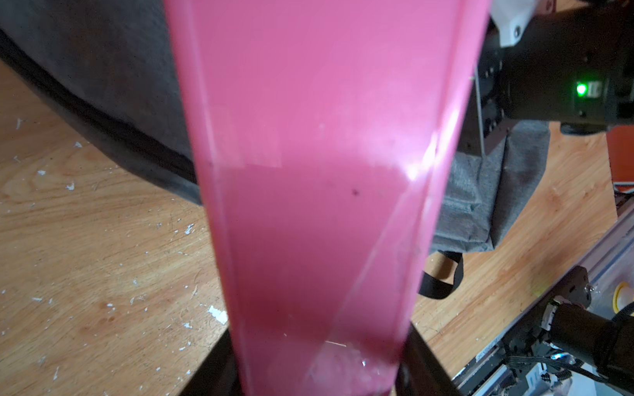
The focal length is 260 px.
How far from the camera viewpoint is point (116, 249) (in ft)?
0.65

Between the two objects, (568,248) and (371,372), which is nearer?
(371,372)

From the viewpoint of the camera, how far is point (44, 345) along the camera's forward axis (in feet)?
0.62

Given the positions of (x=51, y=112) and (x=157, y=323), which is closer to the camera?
(x=51, y=112)

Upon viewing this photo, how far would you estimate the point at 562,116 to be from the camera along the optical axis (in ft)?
0.50

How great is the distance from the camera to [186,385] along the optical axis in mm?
67

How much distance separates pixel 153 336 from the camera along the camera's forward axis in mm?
215

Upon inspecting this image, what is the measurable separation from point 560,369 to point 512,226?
0.865 ft

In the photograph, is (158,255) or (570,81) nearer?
(570,81)

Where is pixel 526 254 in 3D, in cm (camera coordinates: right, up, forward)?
(30.4, -7.6, 38.5)

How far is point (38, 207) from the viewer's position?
17.8 centimetres

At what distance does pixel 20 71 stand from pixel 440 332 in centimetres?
44.9

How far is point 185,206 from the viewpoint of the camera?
0.693 ft

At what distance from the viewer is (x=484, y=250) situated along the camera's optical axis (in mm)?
323

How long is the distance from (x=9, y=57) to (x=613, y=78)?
0.35m

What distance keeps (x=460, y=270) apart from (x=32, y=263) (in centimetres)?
39.8

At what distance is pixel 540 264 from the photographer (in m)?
0.40

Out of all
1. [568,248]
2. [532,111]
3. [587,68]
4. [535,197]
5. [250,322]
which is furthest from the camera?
[568,248]

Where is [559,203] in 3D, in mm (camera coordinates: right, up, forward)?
(374, -7, 404)

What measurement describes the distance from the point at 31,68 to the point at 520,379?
0.63 metres

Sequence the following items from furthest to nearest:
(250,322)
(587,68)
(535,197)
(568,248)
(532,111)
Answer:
(568,248), (535,197), (532,111), (587,68), (250,322)

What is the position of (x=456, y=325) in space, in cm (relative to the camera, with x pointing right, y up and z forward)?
(17.8, -15.1, 34.5)

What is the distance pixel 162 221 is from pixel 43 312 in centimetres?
9.2
